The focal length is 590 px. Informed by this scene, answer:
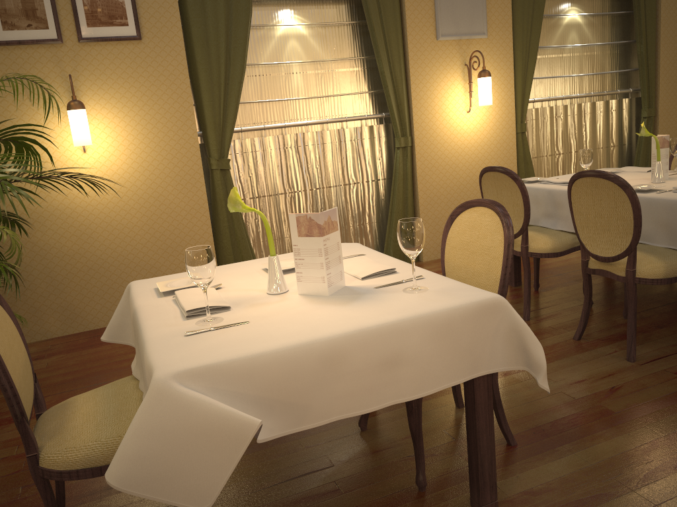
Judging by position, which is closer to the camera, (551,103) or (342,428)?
(342,428)

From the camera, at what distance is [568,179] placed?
4.10 m

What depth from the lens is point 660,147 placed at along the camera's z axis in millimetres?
3590

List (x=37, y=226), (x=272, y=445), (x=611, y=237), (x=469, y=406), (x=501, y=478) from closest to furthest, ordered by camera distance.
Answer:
1. (x=469, y=406)
2. (x=501, y=478)
3. (x=272, y=445)
4. (x=611, y=237)
5. (x=37, y=226)

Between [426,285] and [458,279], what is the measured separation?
53cm

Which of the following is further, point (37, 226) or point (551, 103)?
point (551, 103)

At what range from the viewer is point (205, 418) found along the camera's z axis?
1.37m

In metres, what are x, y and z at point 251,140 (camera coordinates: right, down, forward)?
(-0.70, -0.92, 4.74)

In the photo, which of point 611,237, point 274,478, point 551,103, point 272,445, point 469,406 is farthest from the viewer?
point 551,103

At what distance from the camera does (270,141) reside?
4.79m

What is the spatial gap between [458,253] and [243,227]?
260cm

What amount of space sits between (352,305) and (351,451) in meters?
0.88

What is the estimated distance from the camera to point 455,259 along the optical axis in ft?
7.91

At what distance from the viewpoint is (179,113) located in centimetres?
431

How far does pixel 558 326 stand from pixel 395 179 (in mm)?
2159

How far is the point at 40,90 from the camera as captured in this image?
12.9ft

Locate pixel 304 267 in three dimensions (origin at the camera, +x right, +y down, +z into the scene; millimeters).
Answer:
(-112, 44, 1921)

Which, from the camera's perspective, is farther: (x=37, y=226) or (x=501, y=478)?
(x=37, y=226)

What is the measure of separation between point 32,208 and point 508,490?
3.55m

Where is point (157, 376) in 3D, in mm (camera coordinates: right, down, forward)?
(-433, 294, 1399)

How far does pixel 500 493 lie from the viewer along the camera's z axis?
202 centimetres

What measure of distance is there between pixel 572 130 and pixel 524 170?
2.76ft

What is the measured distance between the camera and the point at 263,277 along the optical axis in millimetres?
2232
